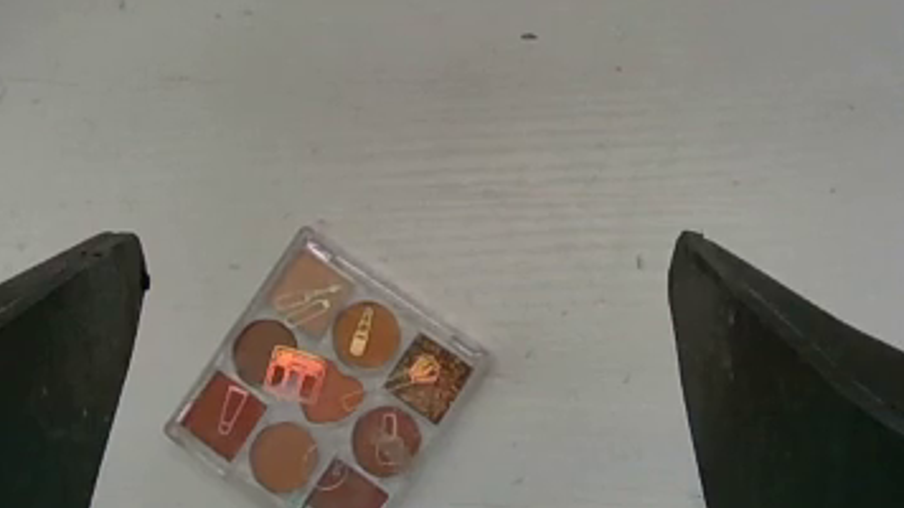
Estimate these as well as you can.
Q1. Where does the palette at pixel (333, 384) sit, left or right, with respect to the gripper? Tell me briefly.
A1. Left, that's it.

Q2. Find the distance between the palette at pixel (333, 384) and the camera. Report lengths in cm. Tell me briefly.
A2. 28.2 cm from the camera.

